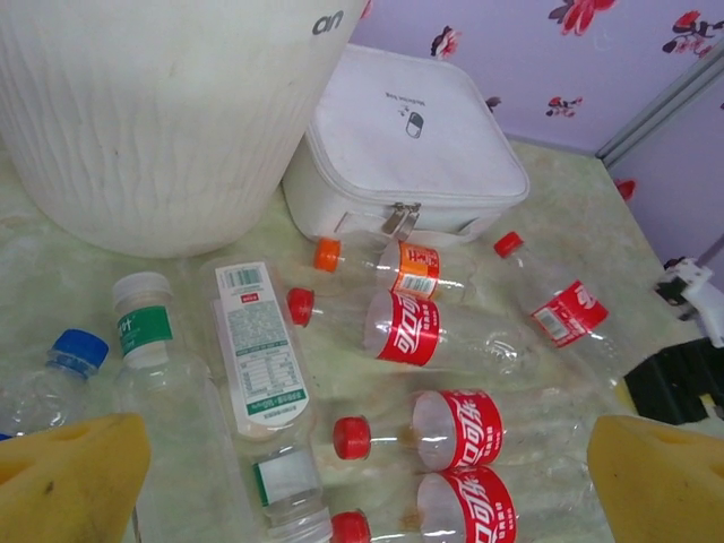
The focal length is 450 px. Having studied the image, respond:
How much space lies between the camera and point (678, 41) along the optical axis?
2.153 ft

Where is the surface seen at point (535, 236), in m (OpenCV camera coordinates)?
(0.238, -0.047, 0.608)

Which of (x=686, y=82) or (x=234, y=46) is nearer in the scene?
(x=234, y=46)

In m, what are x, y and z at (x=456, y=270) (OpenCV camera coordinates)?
(0.092, 0.000, 0.434)

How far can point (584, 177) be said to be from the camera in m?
0.750

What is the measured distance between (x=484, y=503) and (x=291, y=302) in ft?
0.678

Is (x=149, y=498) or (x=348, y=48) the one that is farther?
(x=348, y=48)

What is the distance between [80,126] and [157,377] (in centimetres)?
16.4

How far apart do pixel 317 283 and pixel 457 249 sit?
0.629ft

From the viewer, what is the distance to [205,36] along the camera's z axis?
19.7 centimetres

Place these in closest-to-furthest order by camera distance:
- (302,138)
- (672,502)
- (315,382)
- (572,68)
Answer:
(672,502) → (315,382) → (302,138) → (572,68)

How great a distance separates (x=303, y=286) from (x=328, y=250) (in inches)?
1.76

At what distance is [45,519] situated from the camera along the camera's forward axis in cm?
6.6

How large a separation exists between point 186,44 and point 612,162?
855 mm

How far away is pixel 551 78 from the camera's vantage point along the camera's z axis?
0.671m

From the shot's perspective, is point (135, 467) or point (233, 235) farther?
point (233, 235)

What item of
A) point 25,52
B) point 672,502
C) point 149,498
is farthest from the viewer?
point 149,498

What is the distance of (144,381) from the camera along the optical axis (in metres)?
0.297

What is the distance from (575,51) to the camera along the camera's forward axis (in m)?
0.635

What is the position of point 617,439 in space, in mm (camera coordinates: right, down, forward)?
(48, 32, 83)

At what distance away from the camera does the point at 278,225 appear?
0.445 meters

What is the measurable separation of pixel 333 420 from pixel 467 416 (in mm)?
109

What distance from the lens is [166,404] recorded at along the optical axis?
1.027 ft
